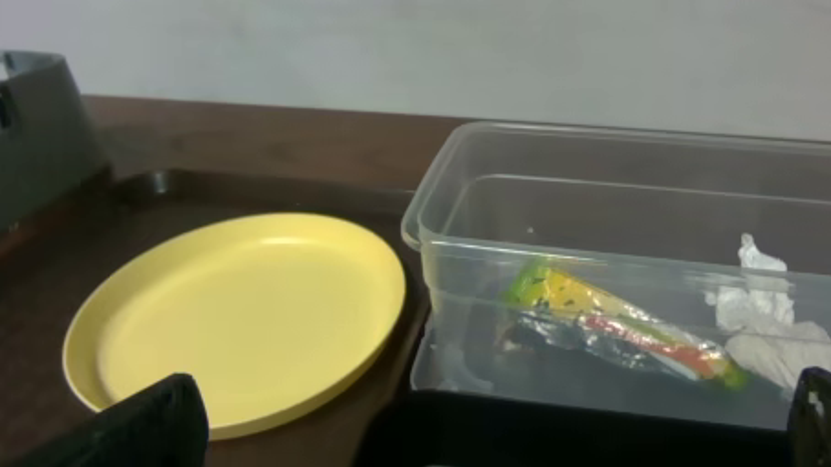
Q: How long is the wrapper at [573, 312], as best you can tell?
A: around 10.5 centimetres
Q: Which would the camera see as farther away: the yellow plate at [257, 304] or the wrapper at [573, 312]?
A: the yellow plate
Q: Measure how far the wrapper at [573, 312] and the yellow plate at [257, 304] are from each other.
A: around 20.2 centimetres
